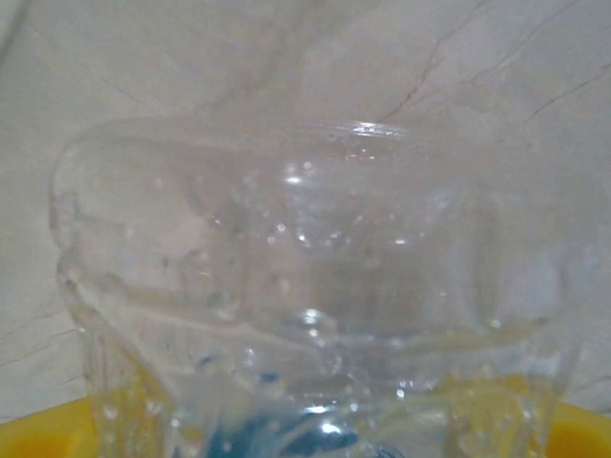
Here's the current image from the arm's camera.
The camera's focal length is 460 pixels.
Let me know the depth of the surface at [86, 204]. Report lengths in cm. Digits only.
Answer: 14.7
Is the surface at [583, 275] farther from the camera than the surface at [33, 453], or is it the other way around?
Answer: surface at [583, 275]
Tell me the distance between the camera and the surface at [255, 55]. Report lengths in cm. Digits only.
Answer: 13.3
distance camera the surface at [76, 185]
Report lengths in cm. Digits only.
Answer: 14.9
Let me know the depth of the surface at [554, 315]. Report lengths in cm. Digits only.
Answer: 12.7
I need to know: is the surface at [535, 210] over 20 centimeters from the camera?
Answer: No.
